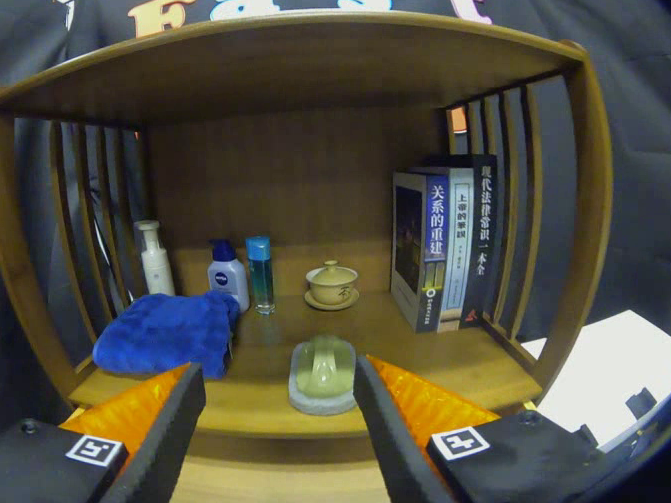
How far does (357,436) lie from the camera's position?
273mm

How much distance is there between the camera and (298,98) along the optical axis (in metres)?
0.413

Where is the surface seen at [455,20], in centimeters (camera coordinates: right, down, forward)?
(10.7, -19.9, 17.2)

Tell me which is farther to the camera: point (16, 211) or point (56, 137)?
point (56, 137)

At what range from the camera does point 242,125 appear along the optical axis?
506mm

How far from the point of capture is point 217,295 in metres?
0.433

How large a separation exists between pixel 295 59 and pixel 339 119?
0.907ft

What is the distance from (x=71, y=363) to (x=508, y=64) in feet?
2.065

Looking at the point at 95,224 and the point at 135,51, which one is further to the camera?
the point at 95,224

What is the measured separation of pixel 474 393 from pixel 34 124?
1.289 meters

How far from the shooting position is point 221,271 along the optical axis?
0.503 meters

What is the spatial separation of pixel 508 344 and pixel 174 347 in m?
0.425

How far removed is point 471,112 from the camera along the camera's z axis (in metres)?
0.424

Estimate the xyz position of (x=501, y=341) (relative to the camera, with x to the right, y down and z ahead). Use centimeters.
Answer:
(23.9, 14.7, 39.2)

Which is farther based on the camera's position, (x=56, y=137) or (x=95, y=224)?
(x=95, y=224)

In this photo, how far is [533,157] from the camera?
0.970 ft

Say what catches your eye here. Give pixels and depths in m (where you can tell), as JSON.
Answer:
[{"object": "slim clear-blue bottle", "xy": [260, 274]}, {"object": "wooden shelf", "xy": [279, 58], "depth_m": 0.245}, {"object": "white pump bottle", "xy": [154, 257], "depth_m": 0.461}, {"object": "folded blue towel", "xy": [168, 333], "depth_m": 0.341}, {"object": "saucer", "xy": [334, 307], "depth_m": 0.539}, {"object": "wooden countertop", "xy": [270, 403], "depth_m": 0.309}]

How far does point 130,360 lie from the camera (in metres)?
0.292
